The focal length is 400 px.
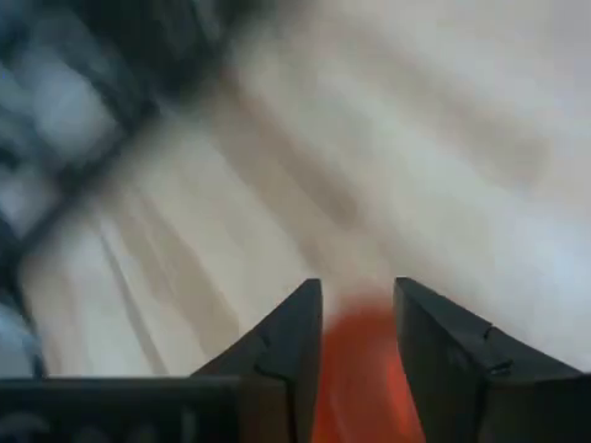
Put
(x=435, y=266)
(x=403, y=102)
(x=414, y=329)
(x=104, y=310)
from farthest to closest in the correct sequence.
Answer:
1. (x=104, y=310)
2. (x=403, y=102)
3. (x=435, y=266)
4. (x=414, y=329)

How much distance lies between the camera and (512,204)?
0.899ft

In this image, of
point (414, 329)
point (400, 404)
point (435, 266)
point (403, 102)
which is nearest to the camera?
point (414, 329)

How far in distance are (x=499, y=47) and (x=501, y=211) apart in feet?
0.446

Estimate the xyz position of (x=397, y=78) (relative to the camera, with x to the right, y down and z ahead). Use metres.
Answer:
(0.088, -0.124, 0.339)

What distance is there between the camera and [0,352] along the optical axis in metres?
0.448

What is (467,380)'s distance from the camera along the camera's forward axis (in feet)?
0.202

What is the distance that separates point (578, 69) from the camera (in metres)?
0.277

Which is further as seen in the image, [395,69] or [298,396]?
[395,69]

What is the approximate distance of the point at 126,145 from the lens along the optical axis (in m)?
0.459

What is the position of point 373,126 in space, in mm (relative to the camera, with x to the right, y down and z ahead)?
(67, -81, 337)

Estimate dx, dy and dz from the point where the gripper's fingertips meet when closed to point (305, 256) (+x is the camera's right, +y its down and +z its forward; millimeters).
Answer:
(-8, 10, 225)

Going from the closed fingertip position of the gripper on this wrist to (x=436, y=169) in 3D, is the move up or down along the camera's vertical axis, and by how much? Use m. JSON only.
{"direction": "up", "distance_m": 0.060}

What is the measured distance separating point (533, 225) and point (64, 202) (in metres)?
0.470

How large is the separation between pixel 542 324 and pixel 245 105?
0.321 metres

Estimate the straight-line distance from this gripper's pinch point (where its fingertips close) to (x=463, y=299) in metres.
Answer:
0.196

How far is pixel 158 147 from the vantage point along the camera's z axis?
44.4cm

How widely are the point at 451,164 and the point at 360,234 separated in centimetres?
8.9

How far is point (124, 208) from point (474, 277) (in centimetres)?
35.8

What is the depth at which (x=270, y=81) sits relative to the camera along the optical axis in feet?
1.312

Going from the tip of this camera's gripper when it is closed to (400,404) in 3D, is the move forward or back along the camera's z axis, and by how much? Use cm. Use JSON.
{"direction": "forward", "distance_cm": 15.1}

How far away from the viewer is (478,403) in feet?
0.192

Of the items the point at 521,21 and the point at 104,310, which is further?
the point at 104,310

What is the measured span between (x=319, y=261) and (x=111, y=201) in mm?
261

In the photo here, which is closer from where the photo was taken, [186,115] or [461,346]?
[461,346]

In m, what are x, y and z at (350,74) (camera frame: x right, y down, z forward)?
(0.050, -0.134, 0.361)

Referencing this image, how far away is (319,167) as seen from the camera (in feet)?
1.149
